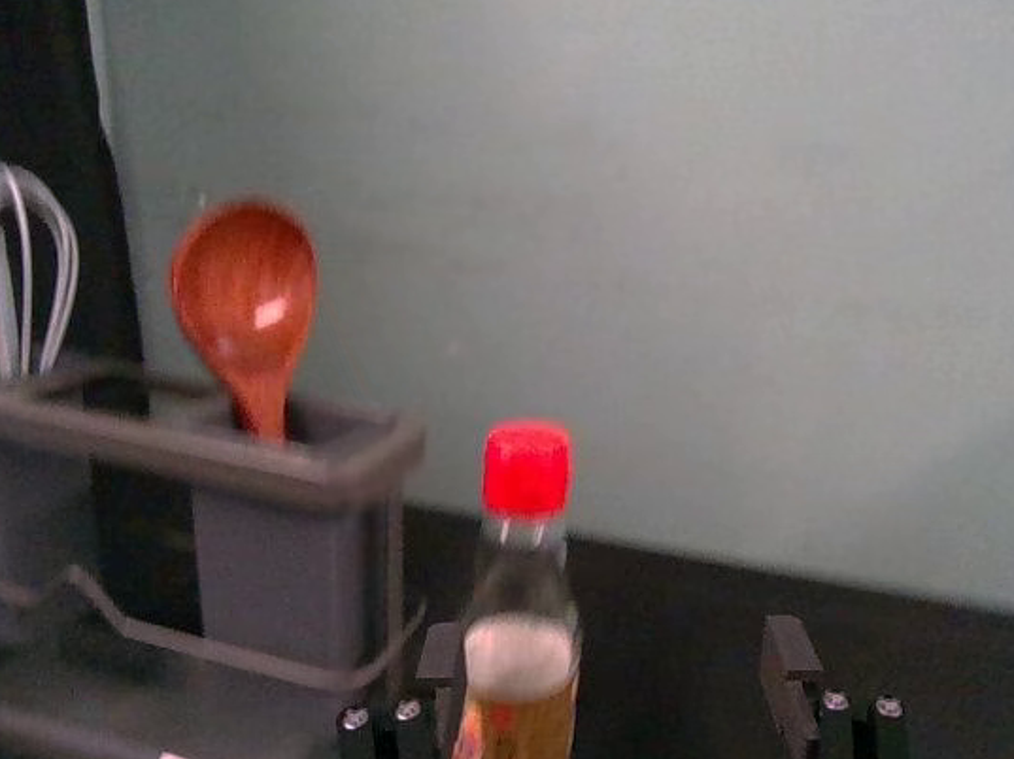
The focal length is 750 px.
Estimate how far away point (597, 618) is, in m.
0.445
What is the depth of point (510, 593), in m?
0.253
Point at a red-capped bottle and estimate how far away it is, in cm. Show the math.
Pixel: (512, 754)
Endpoints: (465, 618), (578, 627)
Size in pixels = sqrt((578 - 465)^2 + (627 - 618)^2) = 113 px
Physical size ≈ 4.1 cm
Depth = focal length * physical size / size in pixels = 750 * 4.1 / 113 = 27.2 cm
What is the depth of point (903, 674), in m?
0.415
